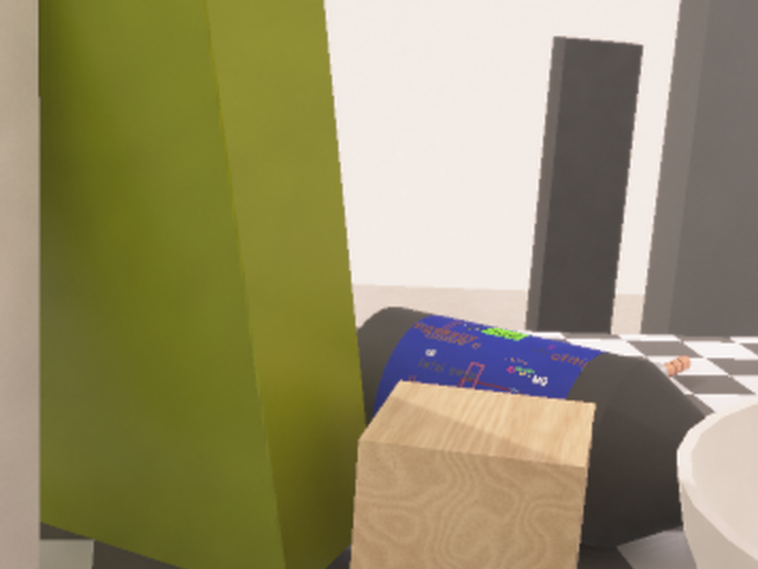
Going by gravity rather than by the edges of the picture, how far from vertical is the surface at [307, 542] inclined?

about 0°

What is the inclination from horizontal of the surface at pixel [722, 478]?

about 68°

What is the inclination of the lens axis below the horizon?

about 12°

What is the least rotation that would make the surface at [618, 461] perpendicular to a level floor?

about 12°

